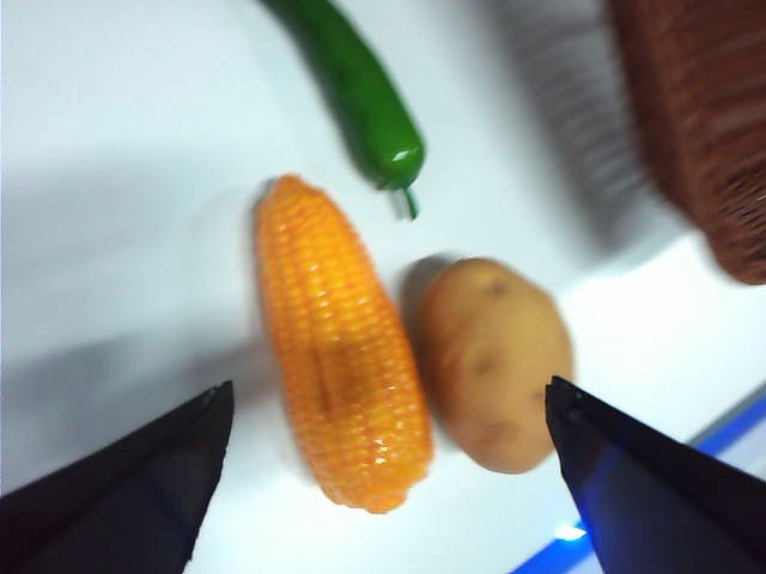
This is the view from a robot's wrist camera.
Say how far the tool tip is from the corn. Tell me briefly.

About 6.5 centimeters.

lateral offset of the potato from the gripper fingers? Tell me briefly.

4.1 centimeters right to line up with the potato.

What is the remaining forward travel for the fingers to reach the potato? Tell me briefly.

7.6 centimeters along the approach axis.

